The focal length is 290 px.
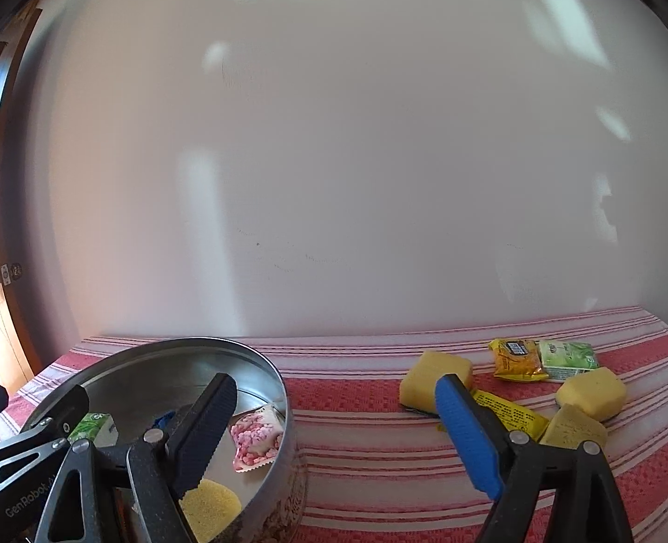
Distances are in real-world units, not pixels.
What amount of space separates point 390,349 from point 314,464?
181mm

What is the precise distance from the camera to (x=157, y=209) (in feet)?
1.189

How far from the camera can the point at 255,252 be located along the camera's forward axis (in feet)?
1.197

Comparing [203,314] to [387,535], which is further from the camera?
[203,314]

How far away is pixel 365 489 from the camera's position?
0.151 metres

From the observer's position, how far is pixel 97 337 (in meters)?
0.446

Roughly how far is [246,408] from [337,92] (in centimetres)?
35.4

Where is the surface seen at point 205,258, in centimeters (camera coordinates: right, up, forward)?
(-17.8, 2.0, 37.4)

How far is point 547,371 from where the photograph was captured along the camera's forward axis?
8.42 inches

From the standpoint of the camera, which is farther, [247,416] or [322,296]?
[322,296]

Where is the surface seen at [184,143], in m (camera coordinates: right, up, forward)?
(-0.205, 0.181, 0.334)

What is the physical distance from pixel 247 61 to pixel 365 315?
381mm

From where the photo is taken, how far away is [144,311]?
1.349 feet

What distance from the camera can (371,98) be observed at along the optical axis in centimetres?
30.0

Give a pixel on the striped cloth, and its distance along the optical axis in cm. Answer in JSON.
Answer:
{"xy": [369, 499], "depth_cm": 14.2}

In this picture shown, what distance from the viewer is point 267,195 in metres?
0.344

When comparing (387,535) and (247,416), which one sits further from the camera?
(247,416)

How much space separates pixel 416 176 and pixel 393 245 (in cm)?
8.9
